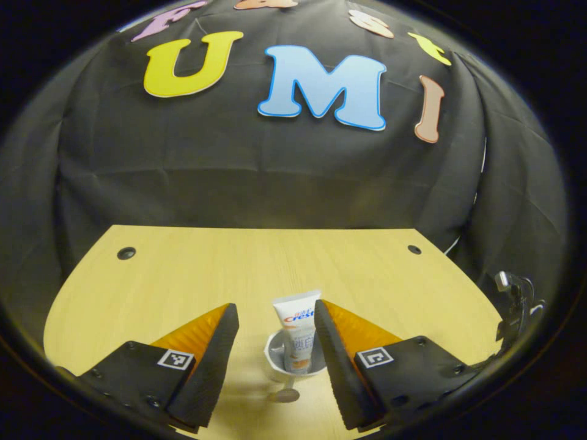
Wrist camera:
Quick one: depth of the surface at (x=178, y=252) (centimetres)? 42.1 centimetres.
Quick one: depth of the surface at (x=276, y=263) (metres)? 0.446 metres.
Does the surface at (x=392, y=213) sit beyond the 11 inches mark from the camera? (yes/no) Yes.
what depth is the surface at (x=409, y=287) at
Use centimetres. 40.5 centimetres.
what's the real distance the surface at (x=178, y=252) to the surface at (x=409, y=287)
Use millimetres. 594 millimetres.
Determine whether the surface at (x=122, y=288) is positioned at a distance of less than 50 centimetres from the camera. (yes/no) Yes.
